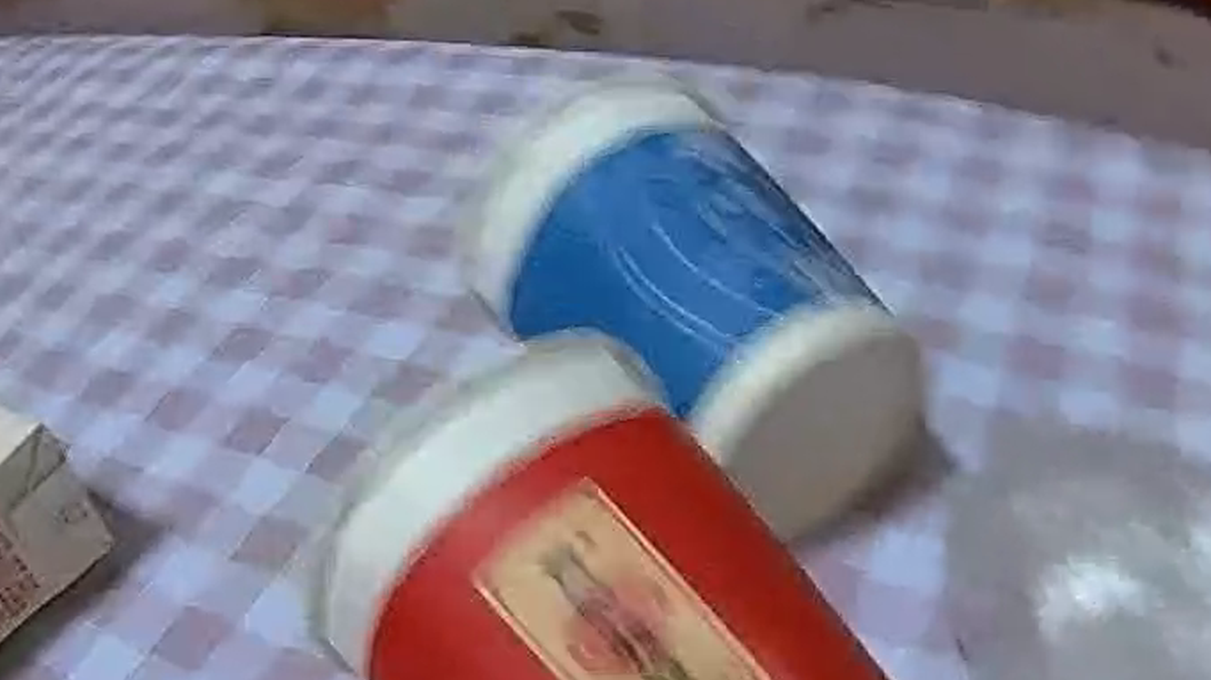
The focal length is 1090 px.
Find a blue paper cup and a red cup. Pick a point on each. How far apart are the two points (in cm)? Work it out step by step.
Blue paper cup: pixel (620, 213), depth ~ 20.6 cm
Red cup: pixel (540, 567), depth ~ 14.3 cm
Difference across the image ~ 6.6 cm
Depth difference = 20.6 - 14.3 = 6.3 cm
Straight-line distance = sqrt(difference across the image**2 + depth difference**2) = sqrt(6.6**2 + 6.3**2) = 9.1 cm
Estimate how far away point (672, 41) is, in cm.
43.9
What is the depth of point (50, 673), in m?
0.218
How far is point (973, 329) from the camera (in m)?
0.257
